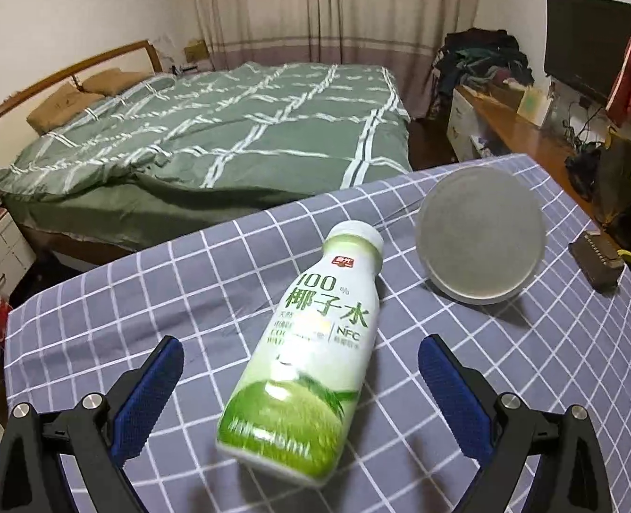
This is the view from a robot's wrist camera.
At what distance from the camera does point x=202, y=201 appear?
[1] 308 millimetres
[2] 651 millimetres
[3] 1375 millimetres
2
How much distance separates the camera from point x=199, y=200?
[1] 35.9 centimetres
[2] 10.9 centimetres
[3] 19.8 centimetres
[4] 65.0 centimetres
4
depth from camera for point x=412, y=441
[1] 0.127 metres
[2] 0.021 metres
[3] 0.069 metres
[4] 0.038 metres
1
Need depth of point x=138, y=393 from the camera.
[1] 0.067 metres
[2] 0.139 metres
1
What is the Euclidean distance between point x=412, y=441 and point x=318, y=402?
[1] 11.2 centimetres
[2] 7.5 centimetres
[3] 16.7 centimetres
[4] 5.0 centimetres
2
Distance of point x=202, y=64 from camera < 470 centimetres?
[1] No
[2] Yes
2
